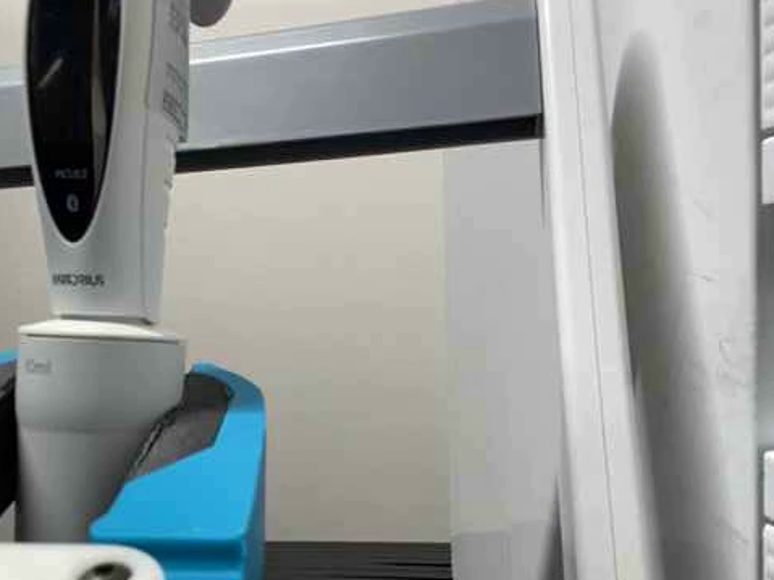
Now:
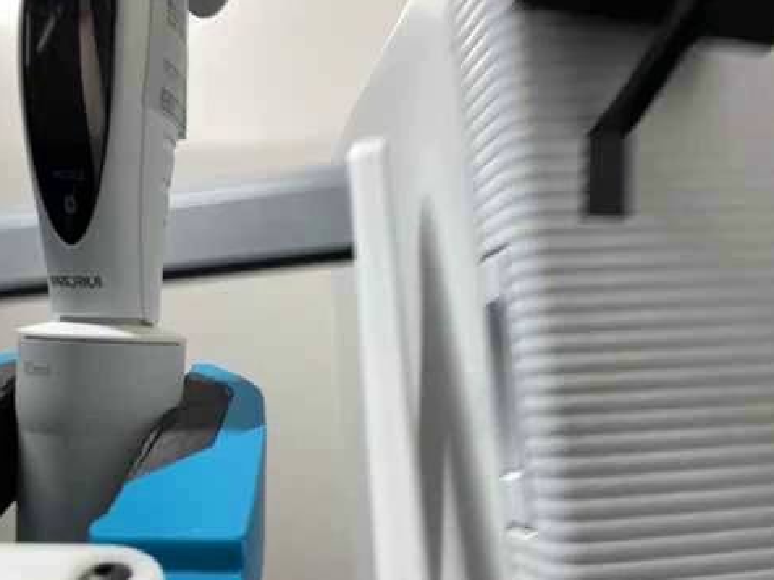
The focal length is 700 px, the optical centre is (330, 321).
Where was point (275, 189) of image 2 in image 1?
[425, 31]
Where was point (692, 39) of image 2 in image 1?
out of view
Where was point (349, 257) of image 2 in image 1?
[530, 130]
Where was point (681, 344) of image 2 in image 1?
out of view
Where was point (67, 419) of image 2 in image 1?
moved
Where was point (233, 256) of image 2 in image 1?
[367, 126]
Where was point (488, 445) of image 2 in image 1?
[735, 403]
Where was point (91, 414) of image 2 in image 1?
moved
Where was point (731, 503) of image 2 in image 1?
out of view
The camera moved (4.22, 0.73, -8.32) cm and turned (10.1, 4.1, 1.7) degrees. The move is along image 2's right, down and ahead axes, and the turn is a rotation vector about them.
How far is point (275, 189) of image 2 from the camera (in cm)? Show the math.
In image 1: (425, 31)
Lens distortion: small
Corrected for the turn = (425, 31) rotated by (-10.1, -4.1, -1.7) degrees = (364, 167)
Shift in x = 364 − 275 = 89 px
Pixels from centre = 364 − 330 = 34 px
Depth = (focal length × move right − pixels from centre × move ahead) / shift = (700 × 4.22 − 34 × (-8.32)) / 89 = (2954 − (-282.88)) / 89 = 3236.88 / 89 = 36.4 cm
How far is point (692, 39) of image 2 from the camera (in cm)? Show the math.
In image 1: out of view, so can't triangulate
Estimated depth ≈ 24.3 cm
